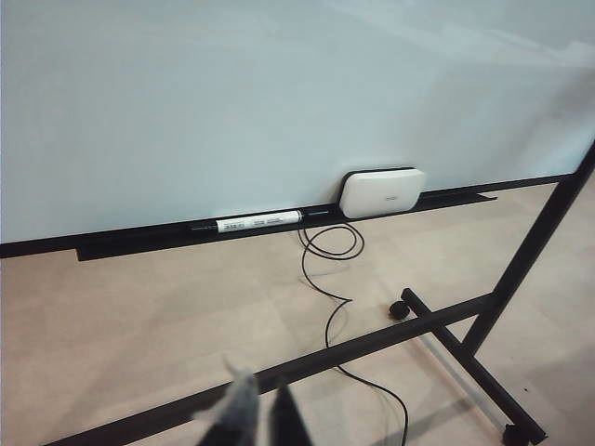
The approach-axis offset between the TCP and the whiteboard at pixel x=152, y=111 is 31.4 cm.
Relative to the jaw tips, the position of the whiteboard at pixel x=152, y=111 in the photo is higher.
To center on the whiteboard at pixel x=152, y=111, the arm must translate left.
